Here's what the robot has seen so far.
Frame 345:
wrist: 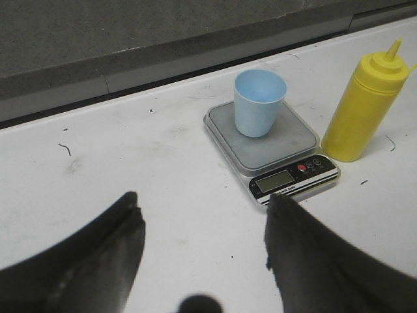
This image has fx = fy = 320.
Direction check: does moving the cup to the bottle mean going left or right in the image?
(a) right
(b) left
a
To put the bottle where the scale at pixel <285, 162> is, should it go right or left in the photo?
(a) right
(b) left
b
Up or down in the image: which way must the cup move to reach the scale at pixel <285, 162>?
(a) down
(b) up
a
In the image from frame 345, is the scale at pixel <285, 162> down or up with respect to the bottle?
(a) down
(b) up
a
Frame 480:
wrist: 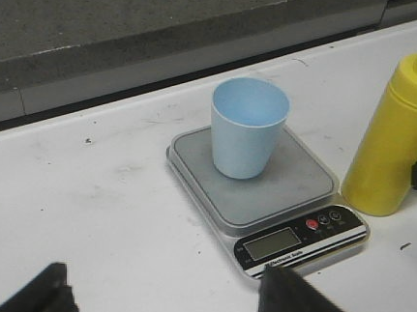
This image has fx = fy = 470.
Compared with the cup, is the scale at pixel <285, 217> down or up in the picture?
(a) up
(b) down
b
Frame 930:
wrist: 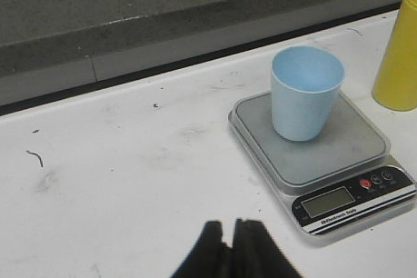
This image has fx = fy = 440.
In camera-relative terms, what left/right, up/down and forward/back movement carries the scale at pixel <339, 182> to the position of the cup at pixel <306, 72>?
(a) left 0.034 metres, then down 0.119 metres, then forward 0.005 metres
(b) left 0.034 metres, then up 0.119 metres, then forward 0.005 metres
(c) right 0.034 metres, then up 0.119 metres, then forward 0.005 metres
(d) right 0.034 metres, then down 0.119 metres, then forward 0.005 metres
b
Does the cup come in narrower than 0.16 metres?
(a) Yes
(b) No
a
